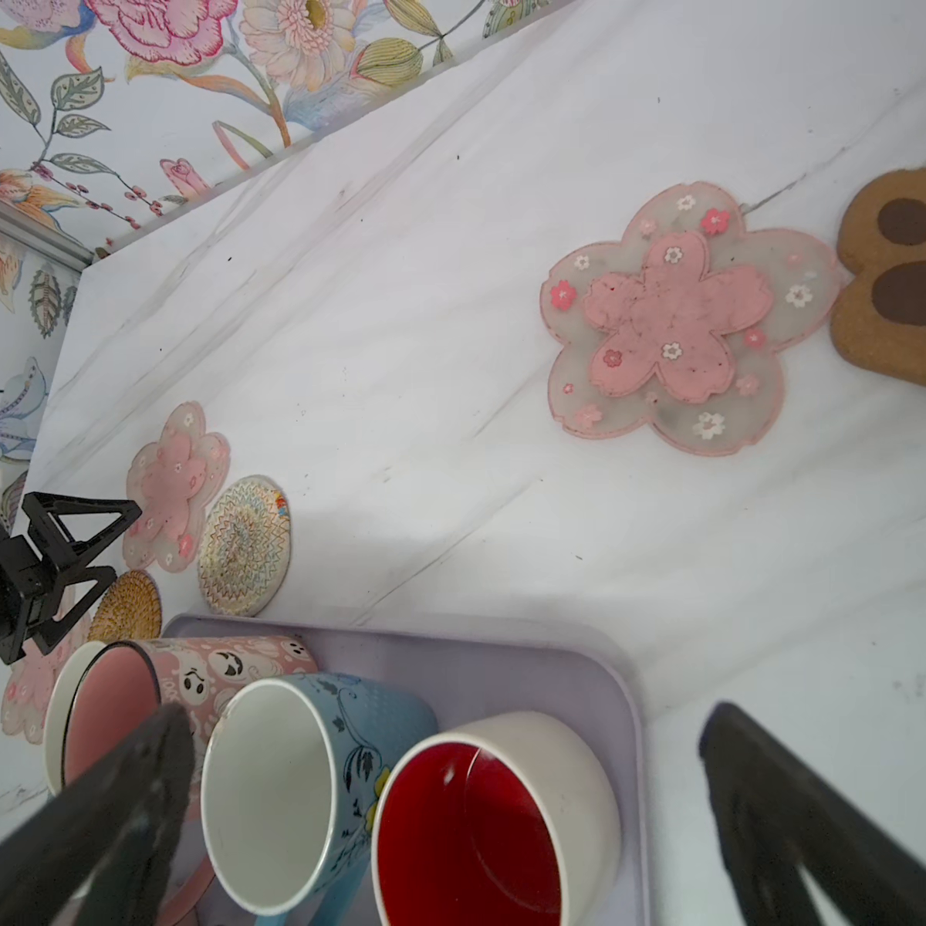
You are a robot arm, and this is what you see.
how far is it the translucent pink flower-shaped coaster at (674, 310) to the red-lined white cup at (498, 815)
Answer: 26.6 centimetres
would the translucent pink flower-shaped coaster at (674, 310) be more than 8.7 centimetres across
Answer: yes
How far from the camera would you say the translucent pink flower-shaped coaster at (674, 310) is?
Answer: 29.1 centimetres
